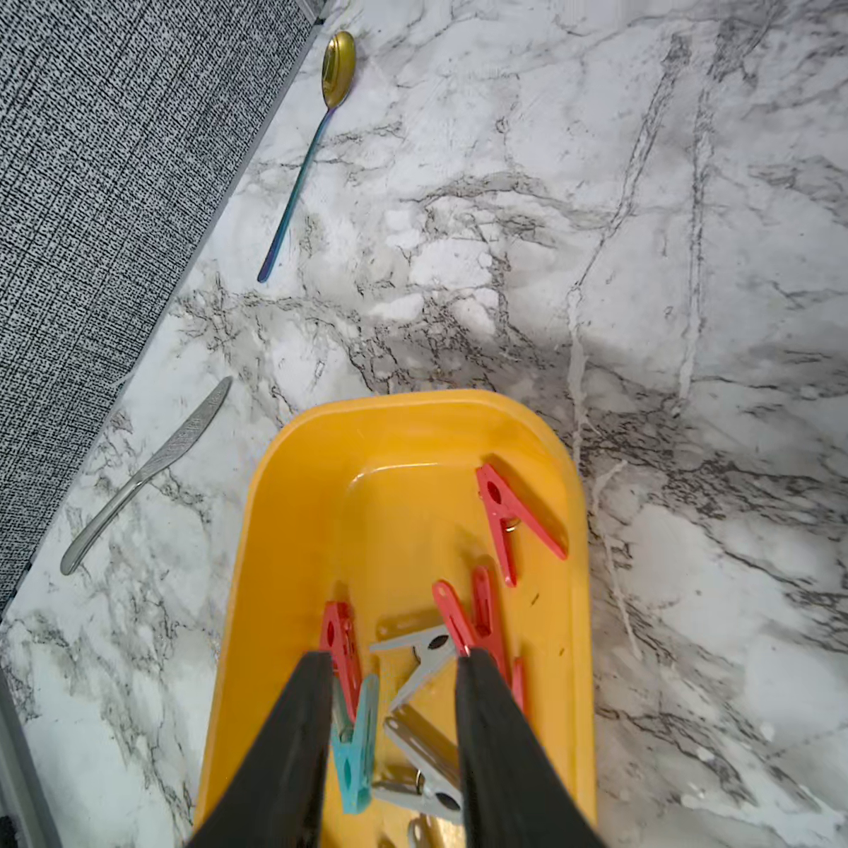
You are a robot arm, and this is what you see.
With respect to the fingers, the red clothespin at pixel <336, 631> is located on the left.
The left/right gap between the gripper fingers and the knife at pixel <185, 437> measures 0.17 m left.
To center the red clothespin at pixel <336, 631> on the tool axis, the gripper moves 0.03 m left and 0.13 m down.
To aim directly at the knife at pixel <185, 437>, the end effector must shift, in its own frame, down.
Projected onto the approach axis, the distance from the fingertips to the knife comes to 0.27 m.
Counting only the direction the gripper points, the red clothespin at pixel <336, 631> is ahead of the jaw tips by 0.12 m.
